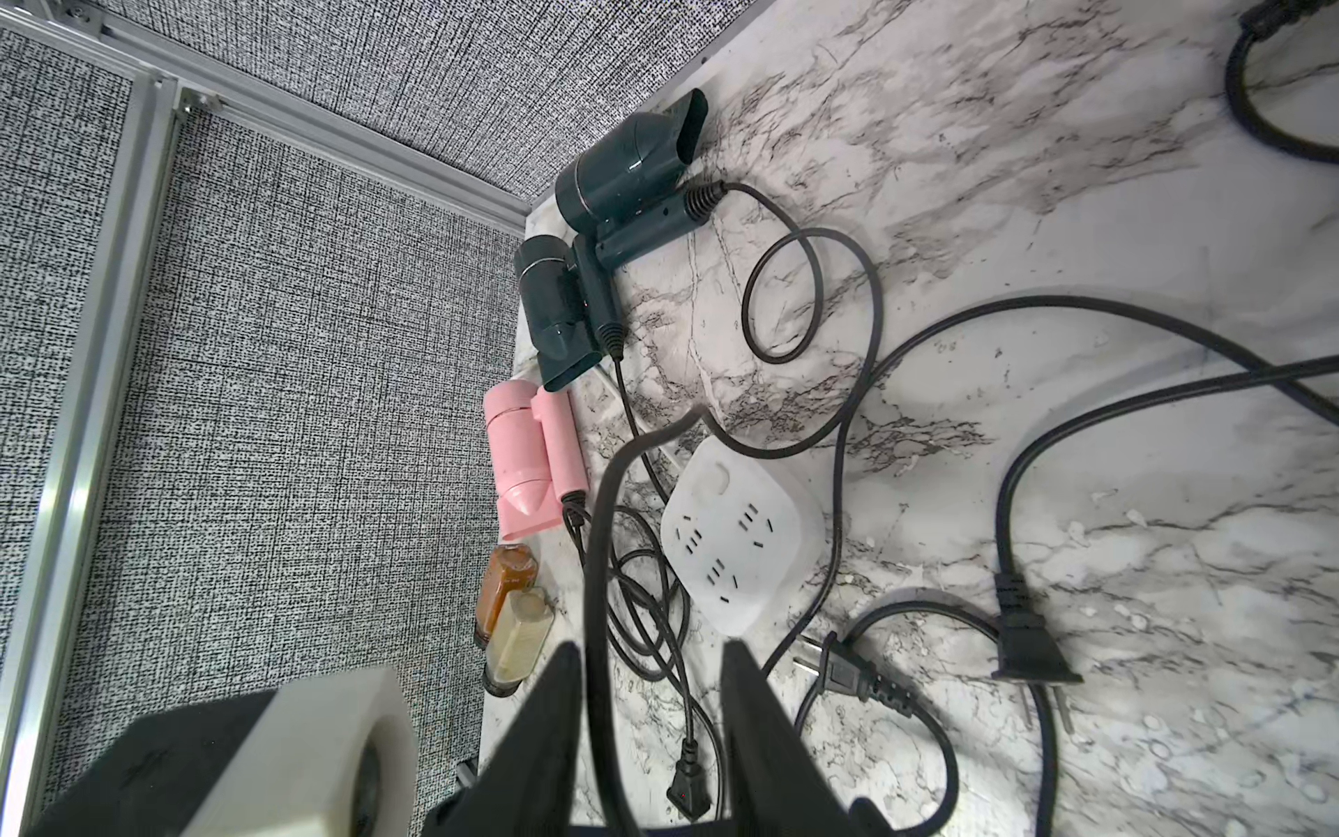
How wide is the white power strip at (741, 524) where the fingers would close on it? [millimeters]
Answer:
Approximately 103mm.
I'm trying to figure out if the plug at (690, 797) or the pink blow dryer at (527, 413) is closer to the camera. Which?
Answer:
The plug.
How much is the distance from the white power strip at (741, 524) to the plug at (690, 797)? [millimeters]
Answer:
Approximately 179mm.
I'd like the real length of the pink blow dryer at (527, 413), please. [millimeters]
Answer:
Approximately 156mm.
